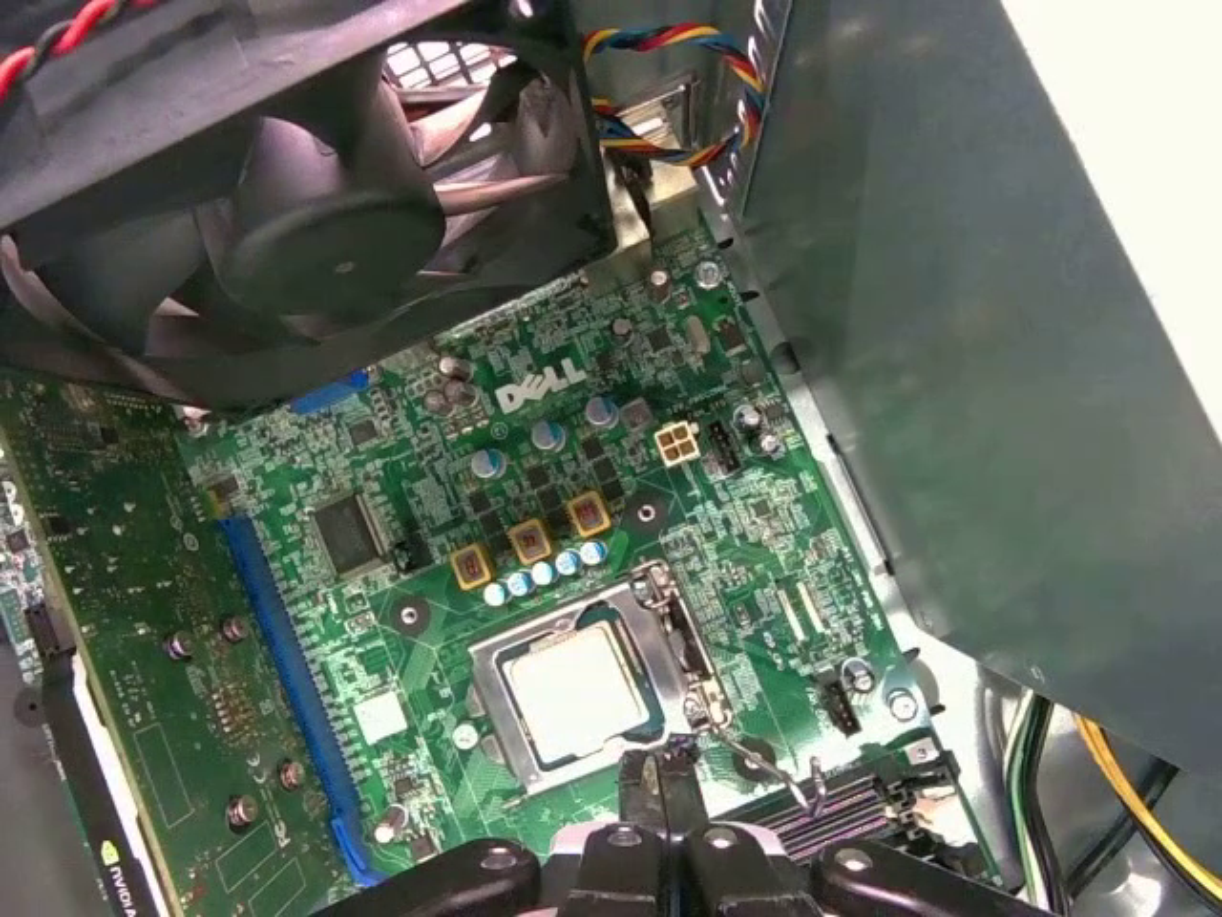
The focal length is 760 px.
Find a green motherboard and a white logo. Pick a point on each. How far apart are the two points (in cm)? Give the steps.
Green motherboard: pixel (548, 539), depth ≈ 21.2 cm
White logo: pixel (537, 386), depth ≈ 22.0 cm
Offset in the image plane ≈ 4.4 cm
Depth offset = 22.0 - 21.2 = 0.8 cm
Total distance = sqrt(offset in the image plane^2 + depth offset^2) = sqrt(4.4^2 + 0.8^2) = 4.5 cm
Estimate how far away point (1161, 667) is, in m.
0.099
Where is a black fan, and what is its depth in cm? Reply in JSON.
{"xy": [319, 230], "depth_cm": 11.2}
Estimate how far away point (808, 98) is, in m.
0.133
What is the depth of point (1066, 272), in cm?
8.4
